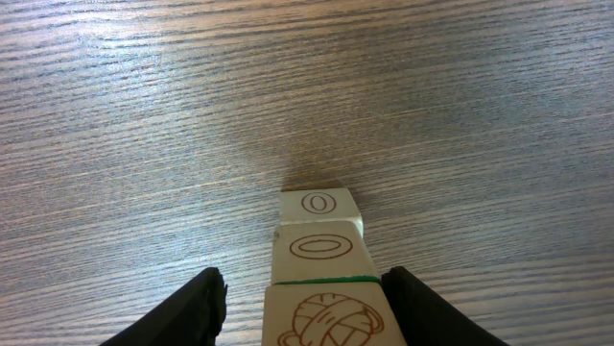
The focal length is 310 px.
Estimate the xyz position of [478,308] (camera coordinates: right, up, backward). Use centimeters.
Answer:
(9.5, -7.5, -17.2)

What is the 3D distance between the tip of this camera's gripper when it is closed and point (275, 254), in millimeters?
13

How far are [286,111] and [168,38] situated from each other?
2.03 inches

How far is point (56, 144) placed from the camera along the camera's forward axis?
0.413ft

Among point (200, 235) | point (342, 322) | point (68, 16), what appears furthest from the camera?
point (200, 235)

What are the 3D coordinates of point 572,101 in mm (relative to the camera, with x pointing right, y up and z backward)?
(117, 32, -136)

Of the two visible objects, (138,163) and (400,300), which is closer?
(400,300)

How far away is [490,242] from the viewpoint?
157mm

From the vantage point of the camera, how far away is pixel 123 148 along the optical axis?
12.8 cm

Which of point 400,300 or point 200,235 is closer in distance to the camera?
point 400,300

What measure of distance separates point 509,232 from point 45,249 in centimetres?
22.3

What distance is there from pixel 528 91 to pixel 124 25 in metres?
0.165

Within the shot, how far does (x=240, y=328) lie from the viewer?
164 millimetres

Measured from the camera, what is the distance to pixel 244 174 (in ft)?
0.446

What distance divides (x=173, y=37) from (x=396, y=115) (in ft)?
0.307

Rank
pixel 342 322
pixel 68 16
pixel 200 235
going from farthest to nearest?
pixel 200 235
pixel 68 16
pixel 342 322

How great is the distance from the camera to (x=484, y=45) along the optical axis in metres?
0.125

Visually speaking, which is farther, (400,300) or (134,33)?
(134,33)

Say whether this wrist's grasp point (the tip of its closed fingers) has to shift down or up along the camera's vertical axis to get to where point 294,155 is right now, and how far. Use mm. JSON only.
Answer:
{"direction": "up", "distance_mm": 42}

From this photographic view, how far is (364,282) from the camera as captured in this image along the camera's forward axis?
0.082 metres

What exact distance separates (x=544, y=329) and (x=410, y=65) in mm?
175

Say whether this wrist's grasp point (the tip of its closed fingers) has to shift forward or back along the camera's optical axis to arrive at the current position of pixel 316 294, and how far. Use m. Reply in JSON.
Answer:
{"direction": "back", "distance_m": 0.017}

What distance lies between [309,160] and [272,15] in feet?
0.191

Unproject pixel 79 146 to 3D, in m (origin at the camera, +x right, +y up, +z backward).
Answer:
(-0.094, 0.011, -0.127)

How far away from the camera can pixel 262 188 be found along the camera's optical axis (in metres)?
0.139

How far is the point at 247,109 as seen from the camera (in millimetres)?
127

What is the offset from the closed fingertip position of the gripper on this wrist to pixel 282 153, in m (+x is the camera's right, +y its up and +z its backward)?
(-0.010, 0.043, -0.039)
